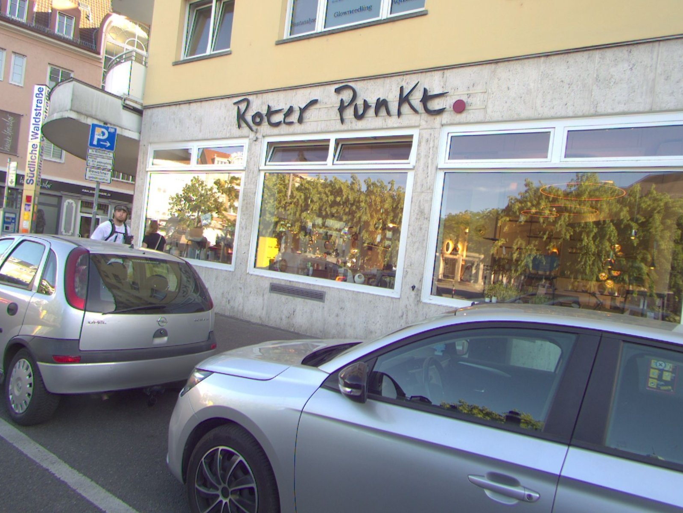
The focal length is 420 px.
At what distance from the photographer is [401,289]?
6.59 metres

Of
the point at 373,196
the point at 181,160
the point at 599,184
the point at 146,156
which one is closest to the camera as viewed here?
the point at 599,184

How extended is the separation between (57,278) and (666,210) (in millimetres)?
10513

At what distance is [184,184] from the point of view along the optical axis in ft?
36.6

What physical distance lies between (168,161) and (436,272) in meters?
7.52

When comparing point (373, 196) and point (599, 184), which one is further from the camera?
point (373, 196)

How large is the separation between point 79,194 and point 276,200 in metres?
21.1

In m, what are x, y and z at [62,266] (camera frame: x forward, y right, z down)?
(3.29, -2.16, 0.08)

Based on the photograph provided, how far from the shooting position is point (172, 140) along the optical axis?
384 inches

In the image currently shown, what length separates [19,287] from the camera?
3.80m

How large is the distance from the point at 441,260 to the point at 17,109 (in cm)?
2578

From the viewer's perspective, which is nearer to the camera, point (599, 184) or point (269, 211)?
point (599, 184)

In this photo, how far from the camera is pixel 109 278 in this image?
4.03 m

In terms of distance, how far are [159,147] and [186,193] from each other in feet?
4.95

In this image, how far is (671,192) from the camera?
27.2 ft

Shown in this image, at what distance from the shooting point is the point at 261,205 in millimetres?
8212

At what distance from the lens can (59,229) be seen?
2415 centimetres

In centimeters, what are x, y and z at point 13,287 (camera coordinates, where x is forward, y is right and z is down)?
(355, -274, 25)

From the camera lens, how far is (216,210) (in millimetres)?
15355

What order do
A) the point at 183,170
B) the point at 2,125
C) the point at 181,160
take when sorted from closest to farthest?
the point at 183,170 → the point at 181,160 → the point at 2,125

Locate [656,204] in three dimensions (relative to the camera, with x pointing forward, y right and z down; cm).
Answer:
(975, 734, -116)

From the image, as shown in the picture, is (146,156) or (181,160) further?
(181,160)

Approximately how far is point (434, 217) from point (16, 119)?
25.6 metres
